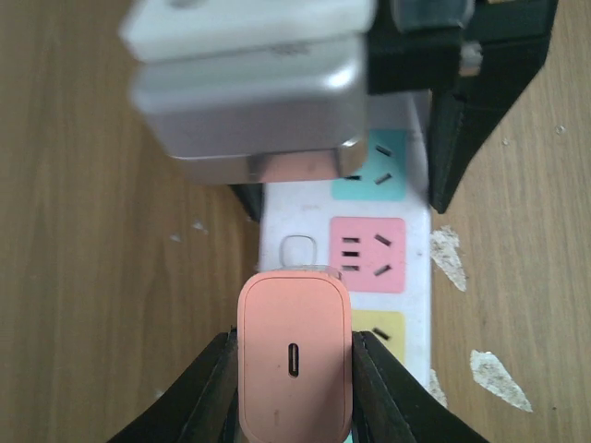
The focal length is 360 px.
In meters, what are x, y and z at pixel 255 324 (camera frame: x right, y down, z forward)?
(-0.010, 0.024, 0.089)

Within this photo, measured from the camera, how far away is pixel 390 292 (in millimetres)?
160

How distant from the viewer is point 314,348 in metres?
0.089

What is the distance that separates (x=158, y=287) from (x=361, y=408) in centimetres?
15.1

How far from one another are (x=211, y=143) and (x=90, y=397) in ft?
0.659

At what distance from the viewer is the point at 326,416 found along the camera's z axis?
0.088 metres

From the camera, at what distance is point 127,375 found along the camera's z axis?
201 mm

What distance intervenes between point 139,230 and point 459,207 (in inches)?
7.03

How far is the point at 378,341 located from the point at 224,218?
0.453ft

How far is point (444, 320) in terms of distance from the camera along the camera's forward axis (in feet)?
0.605

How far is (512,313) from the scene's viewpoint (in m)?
0.181

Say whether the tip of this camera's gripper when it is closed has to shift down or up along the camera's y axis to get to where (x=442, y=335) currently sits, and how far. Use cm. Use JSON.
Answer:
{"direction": "down", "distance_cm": 2.2}

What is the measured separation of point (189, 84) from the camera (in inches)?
2.39

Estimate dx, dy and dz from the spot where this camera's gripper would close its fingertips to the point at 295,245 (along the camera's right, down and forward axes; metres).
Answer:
(0.000, -0.025, 0.072)

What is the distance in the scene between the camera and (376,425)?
7.2 centimetres

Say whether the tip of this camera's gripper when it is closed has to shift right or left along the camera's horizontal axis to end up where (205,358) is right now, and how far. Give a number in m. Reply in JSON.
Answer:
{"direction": "left", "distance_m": 0.019}

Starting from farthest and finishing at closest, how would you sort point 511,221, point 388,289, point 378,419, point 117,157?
point 117,157
point 511,221
point 388,289
point 378,419

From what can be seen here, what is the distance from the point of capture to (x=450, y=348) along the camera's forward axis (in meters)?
0.182

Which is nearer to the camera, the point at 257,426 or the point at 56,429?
the point at 257,426

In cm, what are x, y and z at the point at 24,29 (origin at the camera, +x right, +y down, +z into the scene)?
(-17.8, -12.9, 23.7)

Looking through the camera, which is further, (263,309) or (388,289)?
(388,289)

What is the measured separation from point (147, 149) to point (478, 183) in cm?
18.9

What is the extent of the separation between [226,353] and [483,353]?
0.153 metres

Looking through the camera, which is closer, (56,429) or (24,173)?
(56,429)

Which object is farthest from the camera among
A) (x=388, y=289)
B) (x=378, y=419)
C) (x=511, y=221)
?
(x=511, y=221)

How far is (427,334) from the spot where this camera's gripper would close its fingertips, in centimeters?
8.5

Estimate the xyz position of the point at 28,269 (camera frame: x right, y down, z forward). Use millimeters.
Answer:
(-160, 27, 216)
